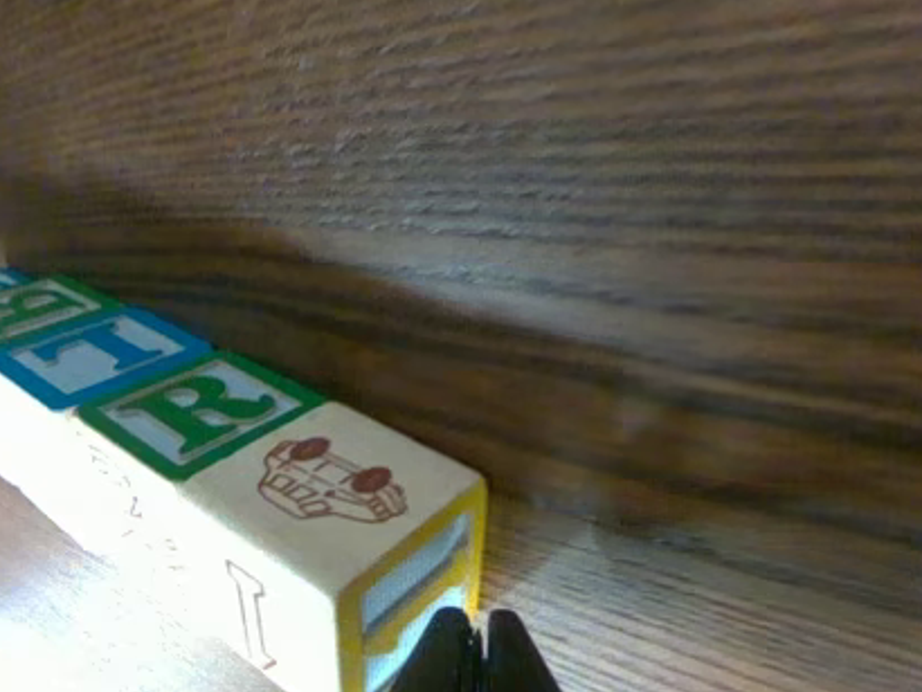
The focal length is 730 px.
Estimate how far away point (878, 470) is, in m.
0.071
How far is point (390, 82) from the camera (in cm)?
9.0
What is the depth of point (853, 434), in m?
0.071
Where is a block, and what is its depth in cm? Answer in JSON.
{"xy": [322, 515], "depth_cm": 9.3}
